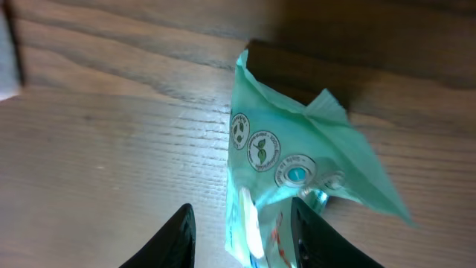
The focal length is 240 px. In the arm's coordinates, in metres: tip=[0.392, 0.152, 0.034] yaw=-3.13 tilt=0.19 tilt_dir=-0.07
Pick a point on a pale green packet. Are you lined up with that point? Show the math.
Pale green packet: at (300, 152)
Going straight down, the gripper lands at: (236, 218)
Offset right in the image ≈ 0.021 m
Offset up in the image ≈ 0.031 m
Image right, in the arm's axes = (cos(yaw), sin(yaw)) = (cos(-3.13), sin(-3.13)) = (-1.000, -0.012)
Image up, in the arm's axes = (-sin(yaw), cos(yaw)) = (0.012, -1.000)
Move = offset right · image right + offset up · image up = 0.021 · (-1.000, -0.012) + 0.031 · (0.012, -1.000) = (-0.021, -0.031) m
Goal = tip + move = (0.392, 0.152) + (-0.021, -0.031) = (0.371, 0.121) m
Distance to move = √((-0.021)² + (-0.031)²) = 0.037 m
Lined up (within 0.02 m)? 0.037 ≥ 0.02, so no
